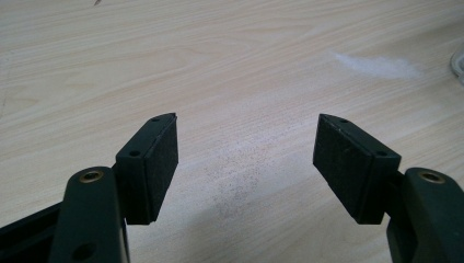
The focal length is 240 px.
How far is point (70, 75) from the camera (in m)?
0.19
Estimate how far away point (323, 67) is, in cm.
19.2
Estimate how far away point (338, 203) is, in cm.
12.7
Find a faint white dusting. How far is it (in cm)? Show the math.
Pixel: (391, 68)
Edges: (343, 64), (418, 71)
Span in the image = √((418 − 343)² + (71 − 64)²) = 75 px
Actual span ≈ 5.8 cm
Distance = focal length × actual span ÷ span in the image = 240 × 5.8 ÷ 75 = 18.6 cm
